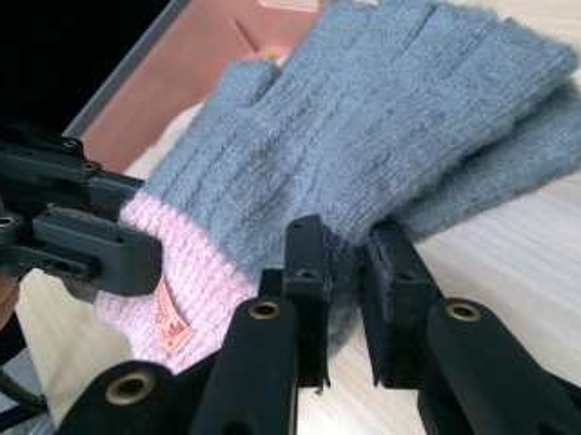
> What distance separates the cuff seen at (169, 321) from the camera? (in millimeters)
132mm
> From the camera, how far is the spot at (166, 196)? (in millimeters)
138mm
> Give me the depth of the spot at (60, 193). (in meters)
0.169m
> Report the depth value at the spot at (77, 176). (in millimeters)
160mm
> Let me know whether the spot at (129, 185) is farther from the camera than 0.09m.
yes
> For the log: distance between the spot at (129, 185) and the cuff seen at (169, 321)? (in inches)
2.3in
